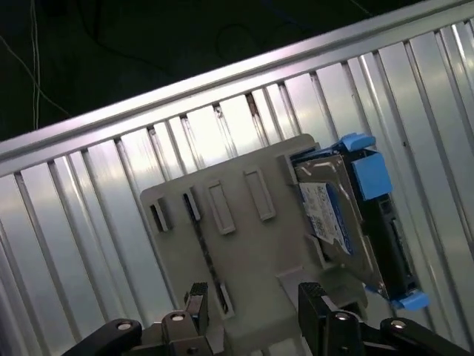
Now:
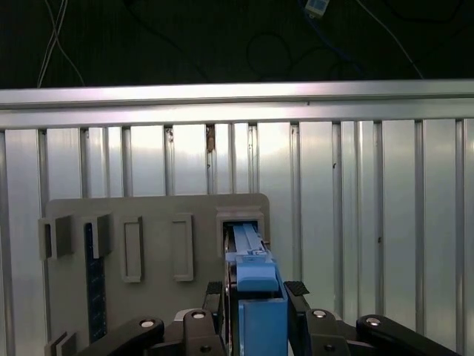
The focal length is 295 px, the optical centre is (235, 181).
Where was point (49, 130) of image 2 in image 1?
[122, 137]
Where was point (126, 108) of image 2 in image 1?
[178, 101]
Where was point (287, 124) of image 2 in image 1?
[307, 74]
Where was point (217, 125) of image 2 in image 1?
[253, 92]
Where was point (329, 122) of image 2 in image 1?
[339, 63]
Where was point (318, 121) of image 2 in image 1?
[329, 65]
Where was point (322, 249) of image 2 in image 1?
hidden
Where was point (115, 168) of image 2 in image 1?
[184, 151]
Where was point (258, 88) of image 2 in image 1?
[277, 54]
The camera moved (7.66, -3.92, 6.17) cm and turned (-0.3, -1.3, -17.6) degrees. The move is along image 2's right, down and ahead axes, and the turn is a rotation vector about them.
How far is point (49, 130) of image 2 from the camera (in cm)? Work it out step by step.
Same point in image 1: (122, 137)
Lens distortion: small
Corrected for the turn = (122, 137) rotated by (0.3, 1.3, 17.6) degrees = (148, 105)
Disparity in x = 148 - 49 = 99 px
Pixels from centre = 148 - 235 = -87 px
Depth = (focal length * move right - pixels from centre * move ahead) / disparity = (295 * 7.66 - (-87) * 6.17) / 99 = (2259.7 - (-536.79)) / 99 = 2796.49 / 99 = 28.2 cm
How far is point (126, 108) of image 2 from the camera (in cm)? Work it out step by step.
Same point in image 1: (178, 101)
Lens distortion: small
Corrected for the turn = (178, 101) rotated by (0.3, 1.3, 17.6) degrees = (212, 87)
Disparity in x = 212 - 126 = 86 px
Pixels from centre = 212 - 235 = -23 px
Depth = (focal length * move right - pixels from centre * move ahead) / disparity = (295 * 7.66 - (-23) * 6.17) / 86 = (2259.7 - (-141.91)) / 86 = 2401.61 / 86 = 27.9 cm
